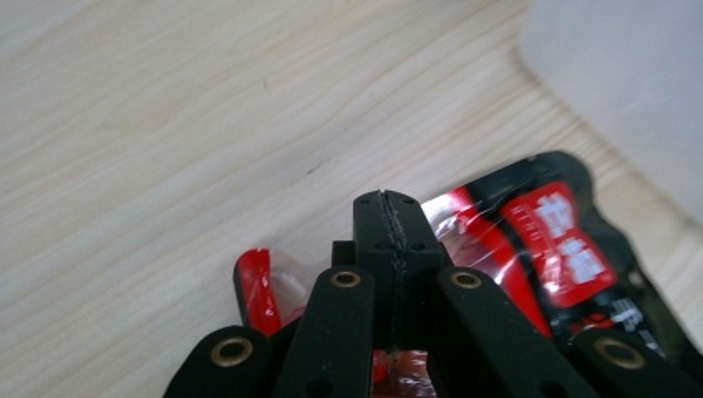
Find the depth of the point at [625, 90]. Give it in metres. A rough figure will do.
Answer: approx. 0.15 m
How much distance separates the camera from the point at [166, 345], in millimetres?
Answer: approx. 129 mm
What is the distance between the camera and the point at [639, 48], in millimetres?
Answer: approx. 147 mm
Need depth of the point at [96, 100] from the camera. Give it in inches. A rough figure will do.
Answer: approx. 7 in
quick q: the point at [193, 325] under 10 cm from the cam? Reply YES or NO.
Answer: NO
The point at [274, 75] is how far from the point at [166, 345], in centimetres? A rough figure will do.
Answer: approx. 13 cm
